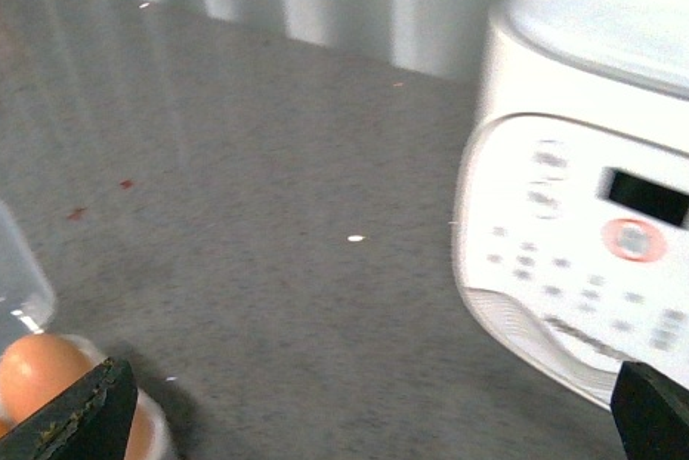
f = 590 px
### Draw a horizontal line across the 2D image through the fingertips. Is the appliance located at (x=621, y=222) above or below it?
Above.

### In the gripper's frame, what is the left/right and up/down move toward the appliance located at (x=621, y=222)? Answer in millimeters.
101 millimeters to the right, then 28 millimeters down.

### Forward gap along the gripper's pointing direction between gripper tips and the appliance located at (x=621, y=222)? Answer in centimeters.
11.1 centimeters.

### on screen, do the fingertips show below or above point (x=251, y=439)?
Above.

